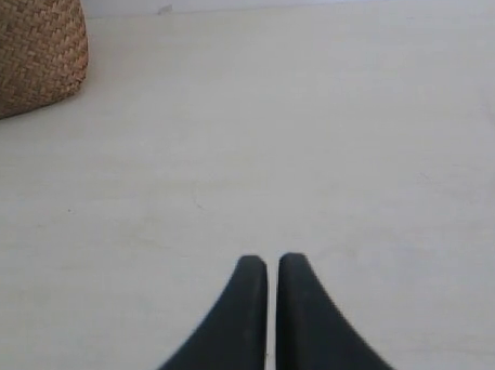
the basket at pixel (8, 28) in-plane gripper correction: Left by 21.8 cm / up by 0.8 cm.
approach-axis distance from the fingertips to the basket at pixel (8, 28): 35.9 cm.
